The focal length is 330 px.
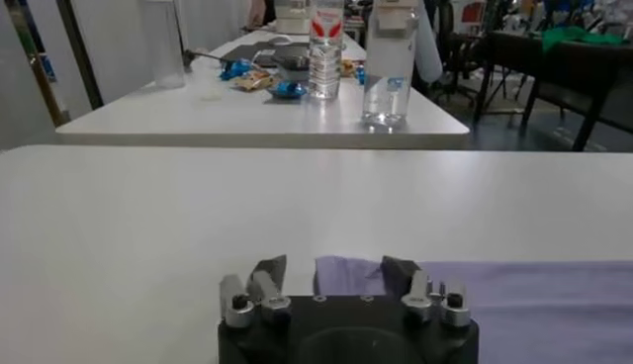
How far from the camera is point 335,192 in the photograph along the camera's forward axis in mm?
314

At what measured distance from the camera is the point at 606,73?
5.588 ft

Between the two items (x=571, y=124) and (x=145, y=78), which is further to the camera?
(x=571, y=124)

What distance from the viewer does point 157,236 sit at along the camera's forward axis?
253 mm

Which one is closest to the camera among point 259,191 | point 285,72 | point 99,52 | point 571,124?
point 259,191

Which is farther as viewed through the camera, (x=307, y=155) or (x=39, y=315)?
(x=307, y=155)

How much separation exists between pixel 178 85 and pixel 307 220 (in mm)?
563

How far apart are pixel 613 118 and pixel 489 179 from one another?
8.304 ft

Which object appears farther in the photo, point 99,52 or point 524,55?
point 524,55

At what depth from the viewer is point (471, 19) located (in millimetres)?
4513

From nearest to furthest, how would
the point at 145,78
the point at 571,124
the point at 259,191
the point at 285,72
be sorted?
the point at 259,191, the point at 285,72, the point at 145,78, the point at 571,124

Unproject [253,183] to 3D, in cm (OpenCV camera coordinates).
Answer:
(-6.3, -0.4, 32.8)

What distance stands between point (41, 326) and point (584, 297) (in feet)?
1.070

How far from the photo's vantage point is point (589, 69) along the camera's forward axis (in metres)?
1.785

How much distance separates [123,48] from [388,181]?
204.5 centimetres

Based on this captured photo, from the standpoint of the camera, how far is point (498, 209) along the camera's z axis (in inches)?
11.53

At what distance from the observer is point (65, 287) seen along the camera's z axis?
8.17 inches

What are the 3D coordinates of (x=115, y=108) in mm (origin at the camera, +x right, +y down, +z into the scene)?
(-340, -133, 545)

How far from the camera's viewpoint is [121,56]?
1.815 meters

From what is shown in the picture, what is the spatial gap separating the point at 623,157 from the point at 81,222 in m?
0.586

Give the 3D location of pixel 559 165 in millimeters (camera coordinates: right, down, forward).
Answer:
(280, -25, 373)

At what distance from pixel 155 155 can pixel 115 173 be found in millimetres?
50

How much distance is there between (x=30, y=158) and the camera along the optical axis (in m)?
0.366
